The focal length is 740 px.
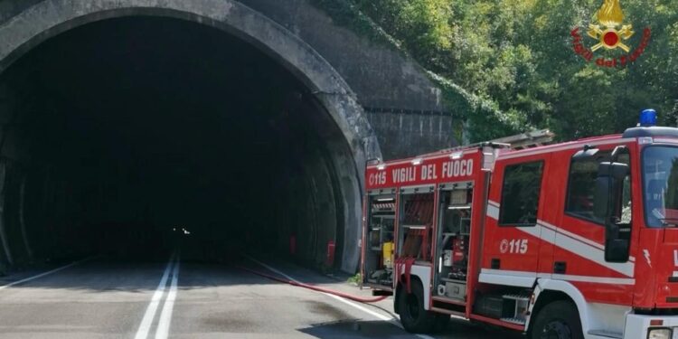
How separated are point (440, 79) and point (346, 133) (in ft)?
12.8

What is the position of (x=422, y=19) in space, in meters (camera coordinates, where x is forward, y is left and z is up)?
(26.44, -2.97, 5.34)

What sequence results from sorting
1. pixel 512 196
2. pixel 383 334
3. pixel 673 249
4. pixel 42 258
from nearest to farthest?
pixel 673 249, pixel 512 196, pixel 383 334, pixel 42 258

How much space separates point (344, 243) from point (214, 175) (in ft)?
84.2

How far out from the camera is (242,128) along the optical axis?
33.6m

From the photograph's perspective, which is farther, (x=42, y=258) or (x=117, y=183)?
(x=117, y=183)

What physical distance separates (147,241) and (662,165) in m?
53.2

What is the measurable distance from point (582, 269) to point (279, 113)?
2058cm

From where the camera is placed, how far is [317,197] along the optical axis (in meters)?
29.1

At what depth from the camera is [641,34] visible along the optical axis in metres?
26.3

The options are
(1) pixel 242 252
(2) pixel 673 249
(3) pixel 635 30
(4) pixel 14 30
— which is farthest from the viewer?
(1) pixel 242 252

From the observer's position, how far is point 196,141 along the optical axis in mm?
39250

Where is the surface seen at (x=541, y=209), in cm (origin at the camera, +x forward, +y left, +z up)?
(924, -251, -49)

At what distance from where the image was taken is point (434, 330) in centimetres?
1190

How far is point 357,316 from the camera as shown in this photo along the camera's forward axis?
1399 centimetres

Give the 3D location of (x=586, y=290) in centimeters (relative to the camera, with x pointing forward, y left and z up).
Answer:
(825, -274, -134)

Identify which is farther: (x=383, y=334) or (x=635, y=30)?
(x=635, y=30)

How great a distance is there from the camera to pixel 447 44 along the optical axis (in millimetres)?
26391

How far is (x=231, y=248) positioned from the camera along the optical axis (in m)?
51.0

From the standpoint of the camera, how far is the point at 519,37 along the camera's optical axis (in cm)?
3300

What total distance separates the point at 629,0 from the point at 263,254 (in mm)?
24159

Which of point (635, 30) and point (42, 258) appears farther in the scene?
point (42, 258)

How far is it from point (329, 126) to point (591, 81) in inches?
375
